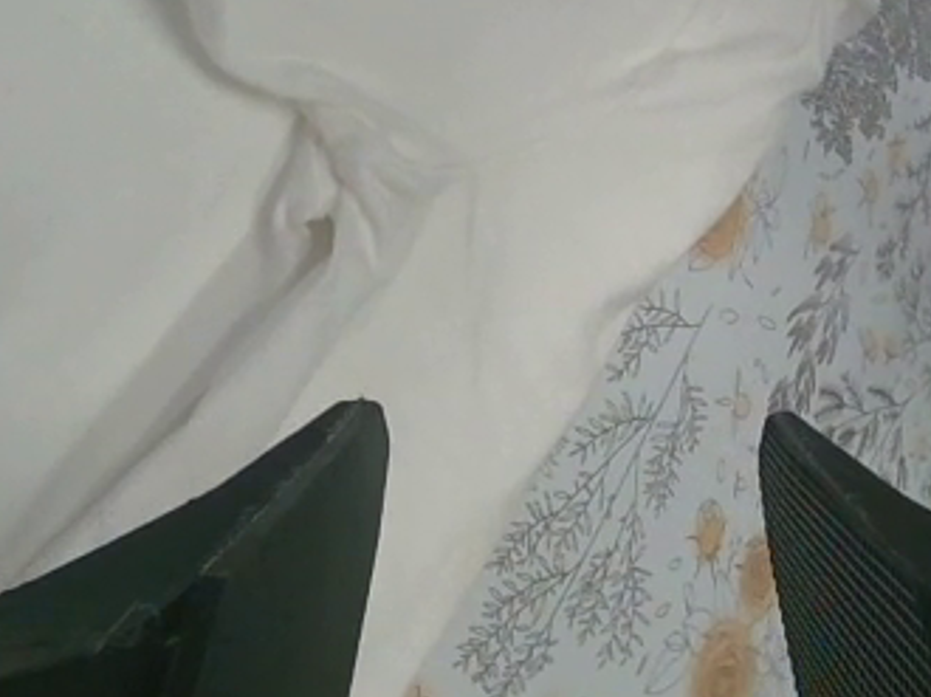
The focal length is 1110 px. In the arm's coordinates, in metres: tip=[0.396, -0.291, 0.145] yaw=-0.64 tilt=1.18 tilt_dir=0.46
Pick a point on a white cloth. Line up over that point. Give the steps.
White cloth: pixel (52, 201)
Going straight down, the gripper lands at: (123, 415)
Offset right in the image ~ -0.018 m
Offset up in the image ~ 0.044 m
Image right, in the arm's axes = (cos(yaw), sin(yaw)) = (cos(-0.64), sin(-0.64)) = (0.802, -0.597)
Image up, in the arm's axes = (-sin(yaw), cos(yaw)) = (0.597, 0.802)
Move = offset right * image right + offset up * image up = -0.018 * (0.802, -0.597) + 0.044 * (0.597, 0.802) = (0.012, 0.046) m
New position = tip + move = (0.396, -0.291) + (0.012, 0.046) = (0.408, -0.245) m
Length of the move = sqrt(0.012**2 + 0.046**2) = 0.048 m
Lined up before moving (within 0.02 m)? 0.048 >= 0.02, so no
